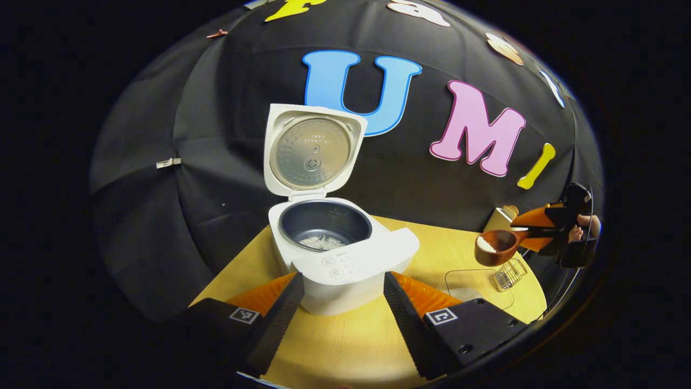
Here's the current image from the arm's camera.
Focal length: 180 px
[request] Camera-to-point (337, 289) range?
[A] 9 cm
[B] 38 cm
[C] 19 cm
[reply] C
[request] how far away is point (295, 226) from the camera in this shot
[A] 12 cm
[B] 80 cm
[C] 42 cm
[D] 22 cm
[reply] C
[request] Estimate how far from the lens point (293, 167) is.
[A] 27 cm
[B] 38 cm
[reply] B
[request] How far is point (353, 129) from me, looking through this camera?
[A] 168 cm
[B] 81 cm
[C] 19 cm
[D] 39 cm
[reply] D
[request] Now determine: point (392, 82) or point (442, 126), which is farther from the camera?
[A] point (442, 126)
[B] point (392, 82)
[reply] A
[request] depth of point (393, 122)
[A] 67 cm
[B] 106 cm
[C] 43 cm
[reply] C
